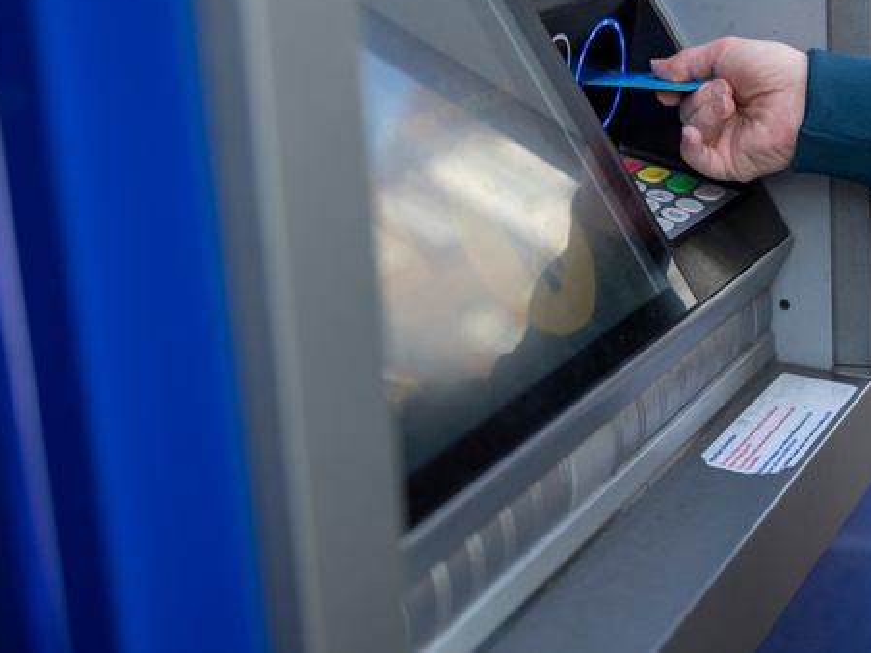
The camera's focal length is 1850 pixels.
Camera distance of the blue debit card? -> roughly 1169 millimeters
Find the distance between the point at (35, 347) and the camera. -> roughly 753 millimeters
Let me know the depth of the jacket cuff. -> roughly 1166 millimeters
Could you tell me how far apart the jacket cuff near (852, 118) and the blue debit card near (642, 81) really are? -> roughly 134 millimeters
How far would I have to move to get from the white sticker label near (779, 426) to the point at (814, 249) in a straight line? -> roughly 134 millimeters
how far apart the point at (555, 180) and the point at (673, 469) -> roughly 181 millimeters
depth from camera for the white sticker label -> roughly 1127 millimeters
